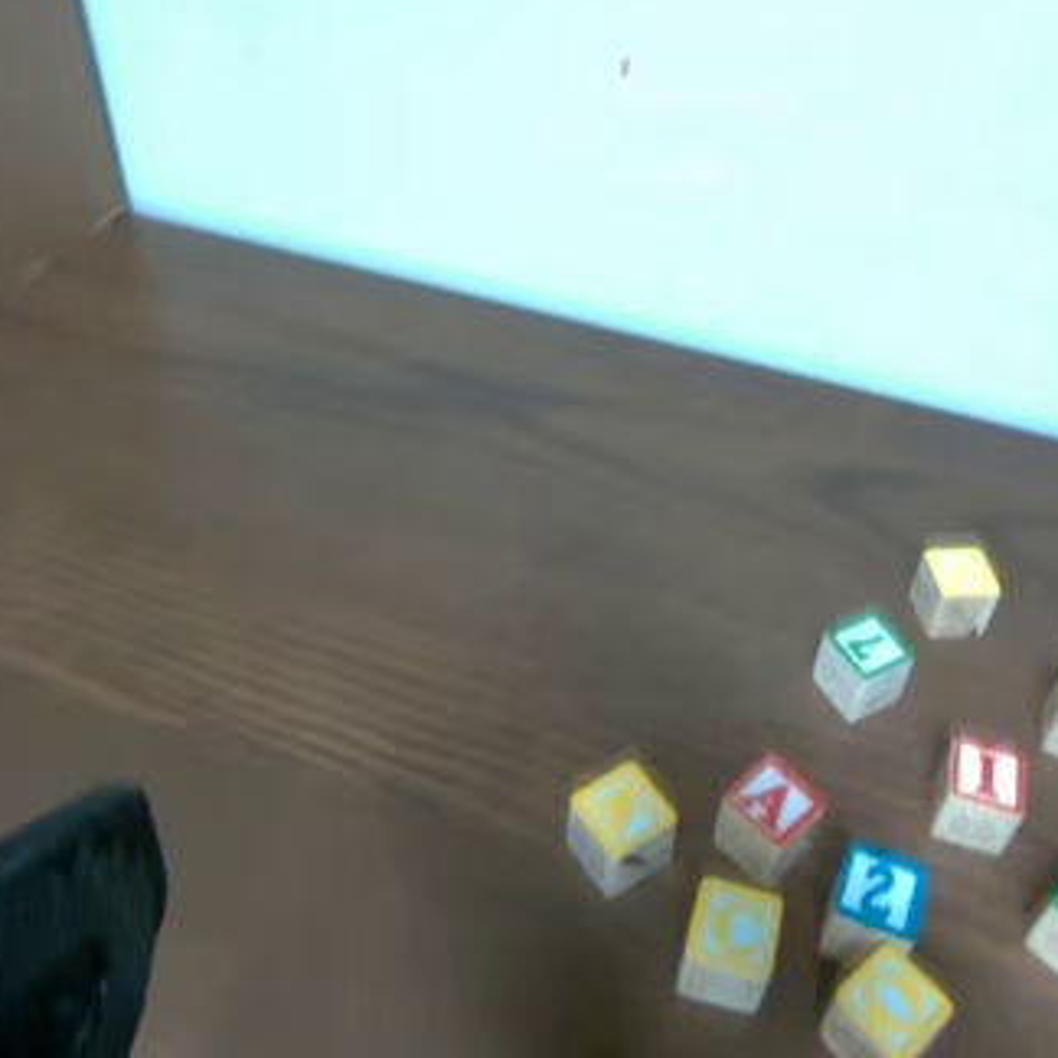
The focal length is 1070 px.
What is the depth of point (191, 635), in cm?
46.4
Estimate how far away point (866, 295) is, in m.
0.626
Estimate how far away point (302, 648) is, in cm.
46.6
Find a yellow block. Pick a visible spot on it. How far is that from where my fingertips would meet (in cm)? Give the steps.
Where the fingertips would meet: at (652, 847), depth ≈ 9.5 cm
Yellow block: at (625, 811), depth ≈ 38.8 cm
Forward = object depth − fingertip depth = 38.8 − 9.5 = 29.3 cm
Right of the fingertips ≈ -1.3 cm
Down from the fingertips ≈ 9.1 cm
Straight-line distance = √(forward² + right² + down²) = √(29.3² + (-1.3)² + 9.1²) = 30.7 cm
